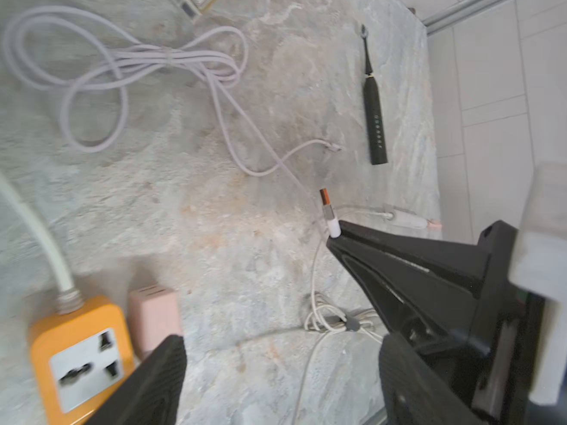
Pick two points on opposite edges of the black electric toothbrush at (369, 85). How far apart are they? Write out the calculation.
Physical size ≈ 21.8 cm
Endpoints: (361, 25), (380, 163)
Apparent size = √((380 − 361)² + (163 − 25)²) = 139 px
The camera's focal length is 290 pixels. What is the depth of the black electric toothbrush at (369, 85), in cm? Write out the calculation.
Depth = focal length × physical size ÷ apparent size = 290 × 21.8 ÷ 139 = 45.5 cm
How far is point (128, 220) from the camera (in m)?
0.223
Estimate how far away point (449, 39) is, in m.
0.693
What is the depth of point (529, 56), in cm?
58.4
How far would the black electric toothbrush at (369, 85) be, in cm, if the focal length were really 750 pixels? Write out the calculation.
Depth = focal length × physical size ÷ apparent size = 750 × 21.8 ÷ 139 = 117.6 cm
